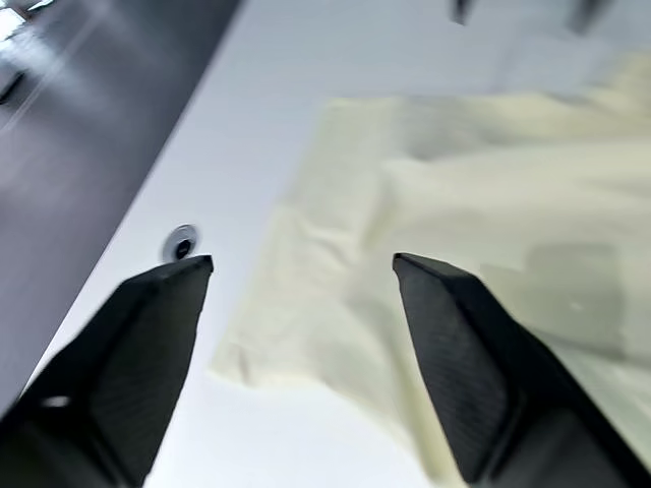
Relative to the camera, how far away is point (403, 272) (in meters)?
0.097

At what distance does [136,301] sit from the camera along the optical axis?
2.54 inches

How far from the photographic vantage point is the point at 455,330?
64mm

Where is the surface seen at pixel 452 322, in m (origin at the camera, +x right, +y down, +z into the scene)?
(0.027, 0.014, 0.066)

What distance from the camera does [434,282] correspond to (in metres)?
0.073

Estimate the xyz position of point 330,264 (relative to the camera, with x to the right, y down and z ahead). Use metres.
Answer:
(0.006, 0.008, 0.303)

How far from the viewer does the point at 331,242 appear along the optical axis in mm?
315

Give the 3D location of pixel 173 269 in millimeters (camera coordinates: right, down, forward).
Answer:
(-39, 3, 80)

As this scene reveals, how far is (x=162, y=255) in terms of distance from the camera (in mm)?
418

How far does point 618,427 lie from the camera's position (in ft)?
0.554

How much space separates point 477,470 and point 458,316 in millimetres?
29

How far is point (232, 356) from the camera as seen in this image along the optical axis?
1.002 feet

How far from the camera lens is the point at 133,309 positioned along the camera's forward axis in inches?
2.46
